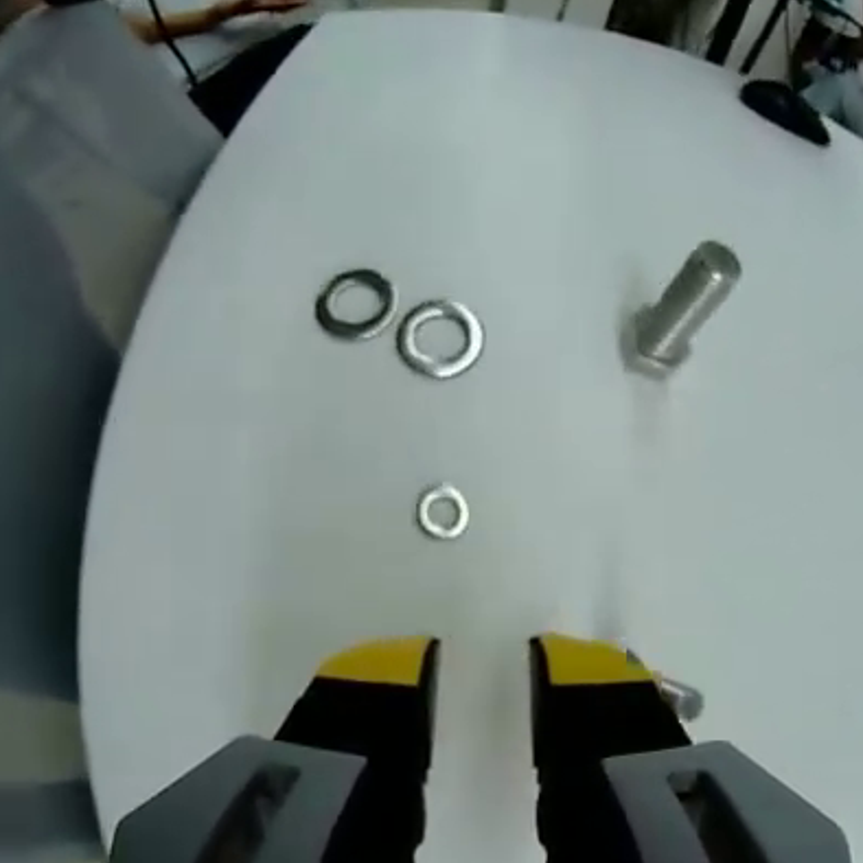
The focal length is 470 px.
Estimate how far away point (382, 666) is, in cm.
8.6
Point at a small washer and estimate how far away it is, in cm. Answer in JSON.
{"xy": [439, 309], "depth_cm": 18.9}
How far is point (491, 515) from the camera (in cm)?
16.4
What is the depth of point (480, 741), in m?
0.14
